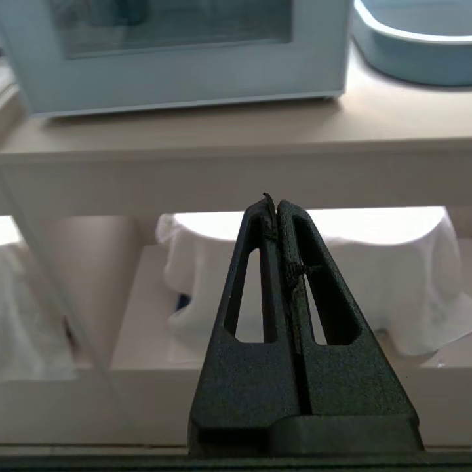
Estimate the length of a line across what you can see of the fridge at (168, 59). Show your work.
Actual size ~ 37.5 cm
Edge pixels: (7, 59), (347, 59)
Size in the image = 347 - 7 = 340 px
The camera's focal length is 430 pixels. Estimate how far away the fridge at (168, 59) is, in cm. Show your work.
Depth = focal length * actual size / size in the image = 430 * 37.5 / 340 = 47.4 cm
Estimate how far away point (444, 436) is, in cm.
102.3
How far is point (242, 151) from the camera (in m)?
0.478
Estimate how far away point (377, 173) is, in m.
0.495
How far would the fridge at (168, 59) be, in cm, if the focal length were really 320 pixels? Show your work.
Depth = focal length * actual size / size in the image = 320 * 37.5 / 340 = 35.3 cm
